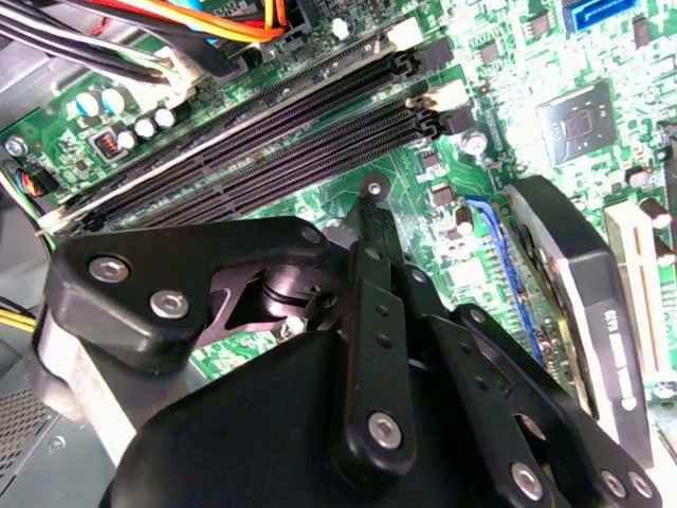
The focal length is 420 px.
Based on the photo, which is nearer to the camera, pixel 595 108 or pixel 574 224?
pixel 574 224

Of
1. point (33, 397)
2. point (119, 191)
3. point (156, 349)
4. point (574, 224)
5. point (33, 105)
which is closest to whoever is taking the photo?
point (156, 349)

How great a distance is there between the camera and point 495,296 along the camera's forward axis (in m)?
0.181

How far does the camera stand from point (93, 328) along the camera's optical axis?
0.069 meters

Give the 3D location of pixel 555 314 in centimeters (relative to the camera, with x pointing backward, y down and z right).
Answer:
(-9.7, 1.5, 5.1)

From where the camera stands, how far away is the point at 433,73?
0.134 meters

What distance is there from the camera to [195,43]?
0.329ft

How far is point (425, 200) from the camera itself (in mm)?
160

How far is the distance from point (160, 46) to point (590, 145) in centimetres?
14.8

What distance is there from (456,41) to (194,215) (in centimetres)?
11.4

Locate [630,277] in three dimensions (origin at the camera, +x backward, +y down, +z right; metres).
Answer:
(-0.148, 0.009, 0.105)

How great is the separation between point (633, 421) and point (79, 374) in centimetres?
13.3

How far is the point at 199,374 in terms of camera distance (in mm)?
220

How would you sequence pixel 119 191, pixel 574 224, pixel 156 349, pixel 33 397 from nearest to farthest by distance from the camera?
pixel 156 349, pixel 574 224, pixel 119 191, pixel 33 397

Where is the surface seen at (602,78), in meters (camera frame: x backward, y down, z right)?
(-0.131, -0.055, 0.084)

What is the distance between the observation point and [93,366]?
6.9cm

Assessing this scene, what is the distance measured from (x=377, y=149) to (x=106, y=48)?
8.4 cm

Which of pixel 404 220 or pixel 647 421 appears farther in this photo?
pixel 404 220

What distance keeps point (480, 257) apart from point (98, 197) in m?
0.143

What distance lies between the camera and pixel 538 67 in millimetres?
132

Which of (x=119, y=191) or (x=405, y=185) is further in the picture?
(x=405, y=185)

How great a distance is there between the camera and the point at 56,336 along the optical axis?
7.2 centimetres

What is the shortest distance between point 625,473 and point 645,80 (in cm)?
11.6
